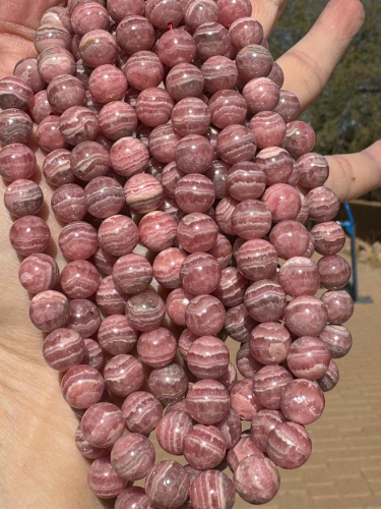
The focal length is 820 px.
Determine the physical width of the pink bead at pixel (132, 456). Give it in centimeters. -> 1.0 centimeters wide.
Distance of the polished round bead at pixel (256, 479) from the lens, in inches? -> Around 6.8 inches.
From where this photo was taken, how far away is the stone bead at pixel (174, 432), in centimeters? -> 18.0 centimeters or so.
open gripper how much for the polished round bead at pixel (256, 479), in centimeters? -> I'd put it at 1.0 centimeters.
